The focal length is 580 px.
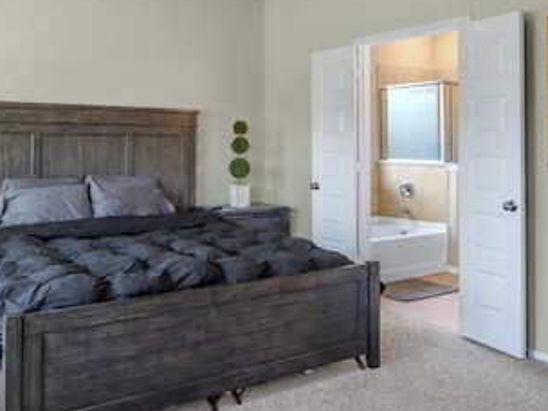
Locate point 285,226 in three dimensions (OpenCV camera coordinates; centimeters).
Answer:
(9, 17, 531)

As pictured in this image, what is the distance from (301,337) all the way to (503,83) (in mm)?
1907

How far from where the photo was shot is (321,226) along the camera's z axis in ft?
16.8

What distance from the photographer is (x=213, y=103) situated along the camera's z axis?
17.2 feet

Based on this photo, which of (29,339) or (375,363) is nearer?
(29,339)

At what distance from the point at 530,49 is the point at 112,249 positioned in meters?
2.70

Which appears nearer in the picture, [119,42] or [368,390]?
[368,390]

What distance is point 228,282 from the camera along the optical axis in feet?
9.32

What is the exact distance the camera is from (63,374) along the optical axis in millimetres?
2339

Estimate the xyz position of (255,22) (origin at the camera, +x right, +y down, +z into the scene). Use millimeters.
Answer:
(-188, -1785, 5500)

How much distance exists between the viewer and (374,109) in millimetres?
6307

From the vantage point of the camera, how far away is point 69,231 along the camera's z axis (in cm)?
364

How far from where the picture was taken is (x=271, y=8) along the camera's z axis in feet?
18.0

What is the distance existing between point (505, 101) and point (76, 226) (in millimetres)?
2765

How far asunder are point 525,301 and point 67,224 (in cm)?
285

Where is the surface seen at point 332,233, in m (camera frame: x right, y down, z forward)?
(0.48, 0.22, 5.04)

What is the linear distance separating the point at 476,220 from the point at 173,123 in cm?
254

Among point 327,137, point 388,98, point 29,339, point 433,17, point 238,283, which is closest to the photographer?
point 29,339

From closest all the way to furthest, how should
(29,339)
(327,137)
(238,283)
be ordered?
(29,339) < (238,283) < (327,137)

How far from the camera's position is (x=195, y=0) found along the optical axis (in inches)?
199

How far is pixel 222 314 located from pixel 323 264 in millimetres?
700

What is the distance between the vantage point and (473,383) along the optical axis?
3.24 meters

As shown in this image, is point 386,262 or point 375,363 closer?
point 375,363
